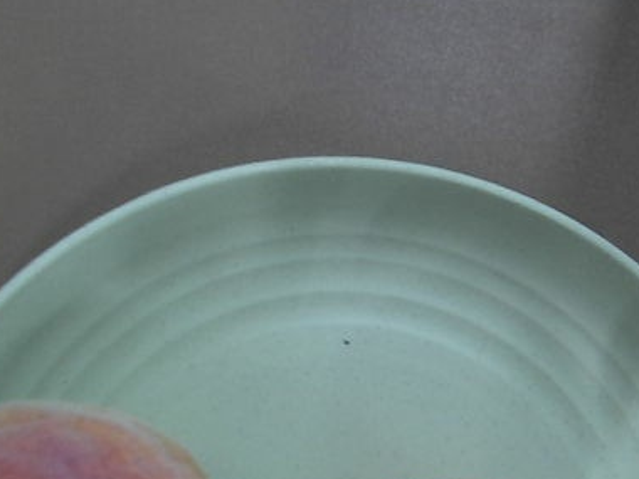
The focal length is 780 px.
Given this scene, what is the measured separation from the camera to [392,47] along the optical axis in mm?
221

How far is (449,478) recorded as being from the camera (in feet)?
0.67

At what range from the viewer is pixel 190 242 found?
0.645 feet

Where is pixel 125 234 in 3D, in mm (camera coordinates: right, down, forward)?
(-47, -1, 189)

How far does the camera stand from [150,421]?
20.5 centimetres

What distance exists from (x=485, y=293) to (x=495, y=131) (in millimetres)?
47

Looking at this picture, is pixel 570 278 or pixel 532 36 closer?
pixel 570 278

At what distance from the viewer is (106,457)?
15.2 centimetres

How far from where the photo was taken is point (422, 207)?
0.20m

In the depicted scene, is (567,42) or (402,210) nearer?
(402,210)

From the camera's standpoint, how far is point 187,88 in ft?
0.72

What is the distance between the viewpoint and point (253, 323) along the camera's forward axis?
207mm

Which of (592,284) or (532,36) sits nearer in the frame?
(592,284)

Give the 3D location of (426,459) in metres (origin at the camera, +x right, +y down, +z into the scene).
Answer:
(0.029, 0.060, 0.205)

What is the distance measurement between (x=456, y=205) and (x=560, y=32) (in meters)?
0.07

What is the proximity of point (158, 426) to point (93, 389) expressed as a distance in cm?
2.0

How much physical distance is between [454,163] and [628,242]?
0.05 m

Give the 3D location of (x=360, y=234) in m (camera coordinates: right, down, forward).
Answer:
(0.011, -0.001, 0.201)

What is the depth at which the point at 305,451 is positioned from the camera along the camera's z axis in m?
0.20

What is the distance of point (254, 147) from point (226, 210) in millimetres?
32
